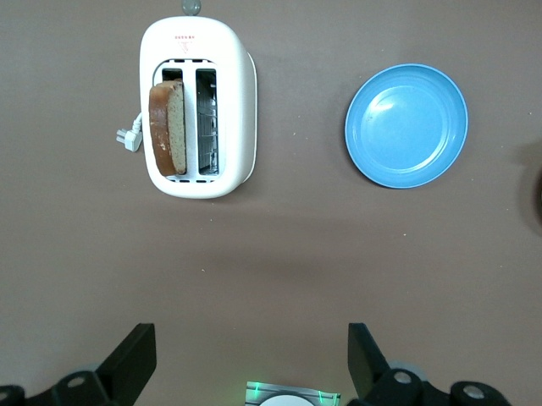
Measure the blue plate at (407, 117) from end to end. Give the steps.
Physical size: about 19.6 cm
Edges: (406, 64), (406, 187)
Apparent size = 187 - 64 = 123 px
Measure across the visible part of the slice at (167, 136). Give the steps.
Physical size: about 10.2 cm
Edges: (165, 81), (169, 175)
Apparent size = sqrt((169 - 165)^2 + (175 - 81)^2) = 94 px
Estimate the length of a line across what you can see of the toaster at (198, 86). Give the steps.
Physical size: about 21.4 cm
Edges: (198, 17), (198, 197)
Apparent size = 197 - 17 = 180 px
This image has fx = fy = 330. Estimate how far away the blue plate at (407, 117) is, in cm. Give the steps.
Distance = focal length * physical size / apparent size = 330 * 19.6 / 123 = 52.6 cm
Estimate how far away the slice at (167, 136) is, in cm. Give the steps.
Distance = focal length * physical size / apparent size = 330 * 10.2 / 94 = 35.8 cm
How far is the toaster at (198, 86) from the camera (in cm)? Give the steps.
Distance = focal length * physical size / apparent size = 330 * 21.4 / 180 = 39.2 cm
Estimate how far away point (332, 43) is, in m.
0.525
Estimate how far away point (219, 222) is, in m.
0.598
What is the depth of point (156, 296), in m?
0.637
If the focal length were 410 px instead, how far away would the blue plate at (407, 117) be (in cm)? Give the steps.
Distance = focal length * physical size / apparent size = 410 * 19.6 / 123 = 65.3 cm
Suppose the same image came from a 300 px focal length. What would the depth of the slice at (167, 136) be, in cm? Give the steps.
Distance = focal length * physical size / apparent size = 300 * 10.2 / 94 = 32.6 cm
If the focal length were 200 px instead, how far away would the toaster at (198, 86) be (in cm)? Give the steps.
Distance = focal length * physical size / apparent size = 200 * 21.4 / 180 = 23.8 cm
